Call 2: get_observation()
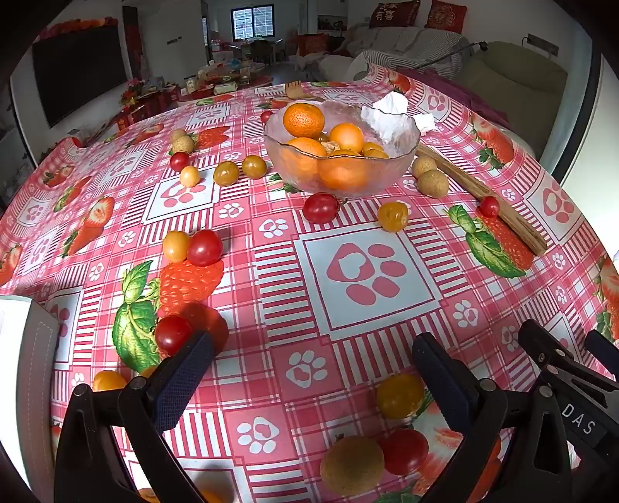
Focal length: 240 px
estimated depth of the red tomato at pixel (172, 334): 4 inches.
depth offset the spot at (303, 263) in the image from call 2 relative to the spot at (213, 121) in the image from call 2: -6 inches.
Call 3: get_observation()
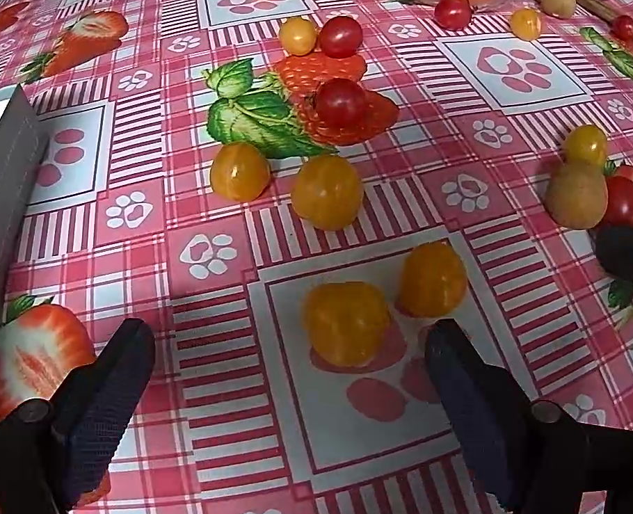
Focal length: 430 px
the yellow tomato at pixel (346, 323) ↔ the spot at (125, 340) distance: 2 inches.
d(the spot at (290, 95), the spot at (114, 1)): 8 inches.
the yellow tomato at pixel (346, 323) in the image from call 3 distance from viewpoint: 4 inches.
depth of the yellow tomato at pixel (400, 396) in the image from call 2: 3 inches.
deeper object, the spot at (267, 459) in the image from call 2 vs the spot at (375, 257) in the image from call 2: The spot at (375, 257) in the image from call 2.
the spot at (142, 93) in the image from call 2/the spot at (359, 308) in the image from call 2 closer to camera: The spot at (359, 308) in the image from call 2.
